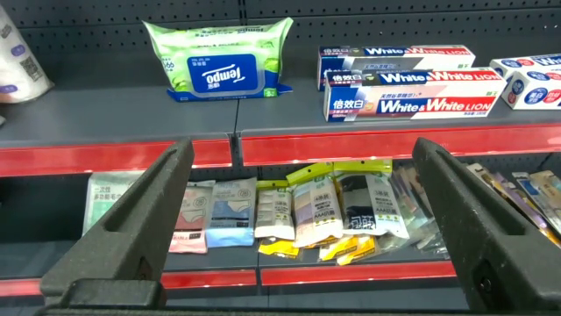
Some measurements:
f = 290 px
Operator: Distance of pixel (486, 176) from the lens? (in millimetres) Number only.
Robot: 822
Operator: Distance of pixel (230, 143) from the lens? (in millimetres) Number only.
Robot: 390
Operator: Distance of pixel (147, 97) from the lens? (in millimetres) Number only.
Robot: 464
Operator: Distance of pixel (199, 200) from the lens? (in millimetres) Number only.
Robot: 784
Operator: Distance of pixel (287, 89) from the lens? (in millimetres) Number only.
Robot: 463
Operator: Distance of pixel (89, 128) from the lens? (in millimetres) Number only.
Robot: 408
